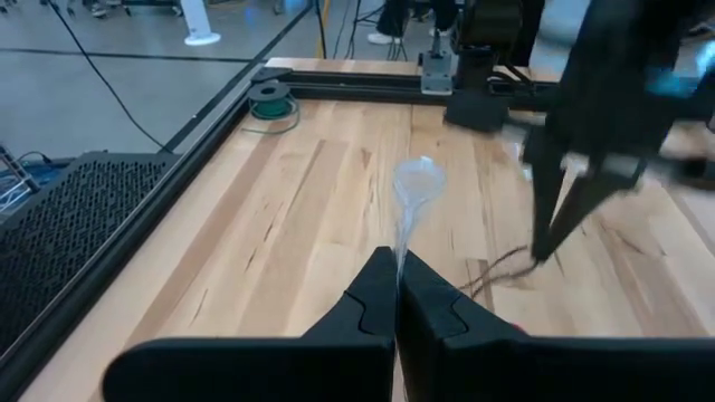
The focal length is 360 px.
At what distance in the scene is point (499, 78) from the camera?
597 millimetres

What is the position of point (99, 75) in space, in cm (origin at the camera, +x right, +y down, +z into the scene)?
(-198.2, -98.3, 272.4)

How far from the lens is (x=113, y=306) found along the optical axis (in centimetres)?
32.7

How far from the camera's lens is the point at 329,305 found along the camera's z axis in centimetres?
32.5

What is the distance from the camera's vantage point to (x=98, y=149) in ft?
6.469

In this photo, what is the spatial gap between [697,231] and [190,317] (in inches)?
20.31

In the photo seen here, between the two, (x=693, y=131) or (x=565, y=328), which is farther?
(x=693, y=131)

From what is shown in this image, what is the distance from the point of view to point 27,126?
85.68 inches

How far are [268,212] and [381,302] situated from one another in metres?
0.364

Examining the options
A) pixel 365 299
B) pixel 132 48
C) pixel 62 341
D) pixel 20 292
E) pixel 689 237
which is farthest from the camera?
pixel 132 48

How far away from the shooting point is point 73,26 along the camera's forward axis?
3734mm

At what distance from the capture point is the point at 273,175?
469mm

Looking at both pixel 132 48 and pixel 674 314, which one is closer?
pixel 674 314

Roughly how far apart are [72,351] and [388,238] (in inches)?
11.59

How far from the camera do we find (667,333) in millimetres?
296

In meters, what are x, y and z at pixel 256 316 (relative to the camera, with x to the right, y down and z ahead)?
(-0.091, 0.099, 0.317)

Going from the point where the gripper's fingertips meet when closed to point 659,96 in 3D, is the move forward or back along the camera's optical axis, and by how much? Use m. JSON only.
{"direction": "forward", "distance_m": 0.070}

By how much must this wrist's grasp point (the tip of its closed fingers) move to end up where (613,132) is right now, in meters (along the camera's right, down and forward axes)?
(0.137, -0.061, 0.099)

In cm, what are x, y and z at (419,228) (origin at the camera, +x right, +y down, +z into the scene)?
(6.4, 2.6, 39.4)

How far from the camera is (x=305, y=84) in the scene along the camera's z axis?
0.637m

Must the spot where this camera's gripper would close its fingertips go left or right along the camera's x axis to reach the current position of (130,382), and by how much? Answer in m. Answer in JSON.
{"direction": "left", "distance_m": 0.033}

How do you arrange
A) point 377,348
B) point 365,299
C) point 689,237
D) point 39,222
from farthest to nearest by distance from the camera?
point 39,222, point 689,237, point 365,299, point 377,348

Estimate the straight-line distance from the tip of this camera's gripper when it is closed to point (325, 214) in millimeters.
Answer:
306

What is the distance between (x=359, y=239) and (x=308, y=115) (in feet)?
0.933

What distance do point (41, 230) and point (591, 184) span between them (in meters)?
0.797

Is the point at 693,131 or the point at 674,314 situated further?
the point at 693,131

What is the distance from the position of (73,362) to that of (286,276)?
181 mm
